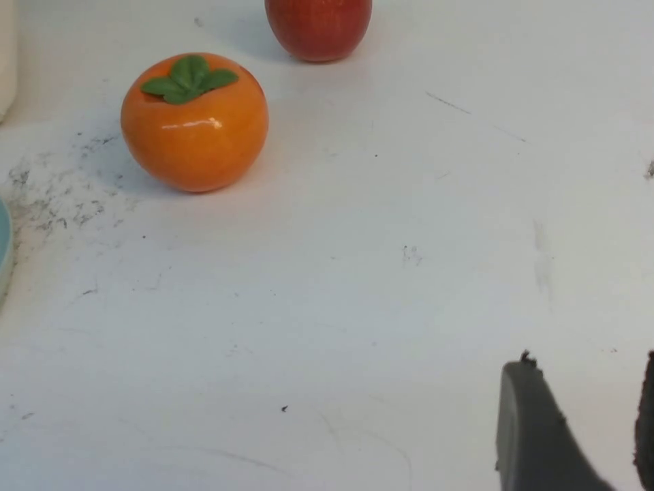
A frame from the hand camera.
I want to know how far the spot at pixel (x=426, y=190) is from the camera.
It's roughly 0.363m from the lens.
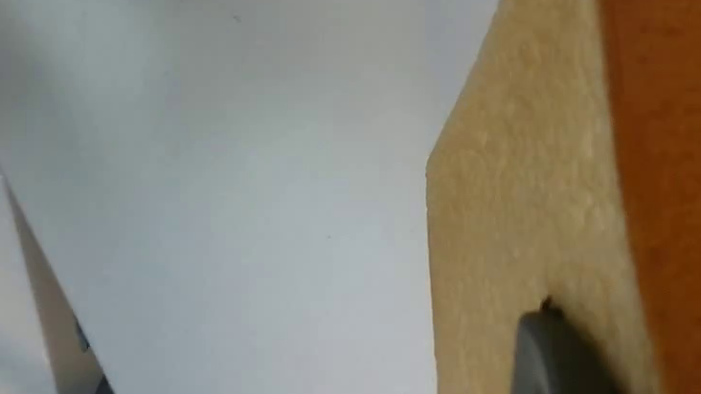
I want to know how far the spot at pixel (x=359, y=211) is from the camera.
It's roughly 0.308m from the lens.
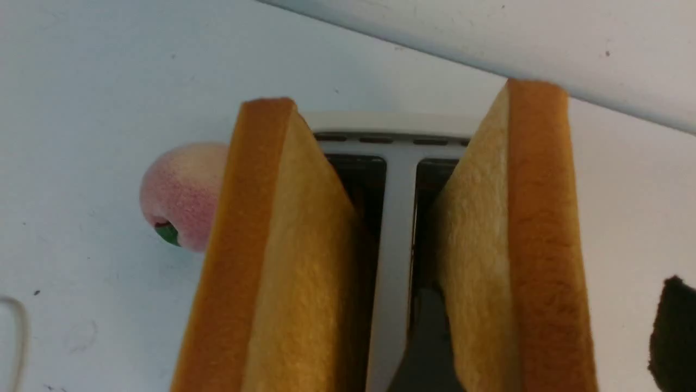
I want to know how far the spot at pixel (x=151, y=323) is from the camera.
It's roughly 0.319m from the lens.
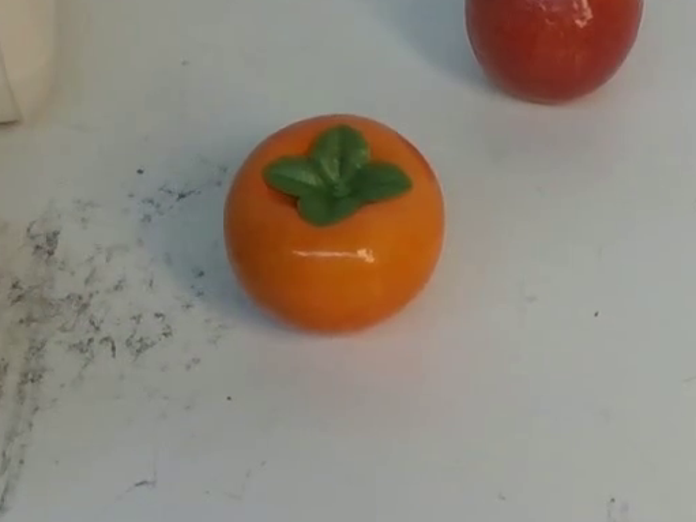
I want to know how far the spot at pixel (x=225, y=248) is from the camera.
It's roughly 0.523m from the lens.
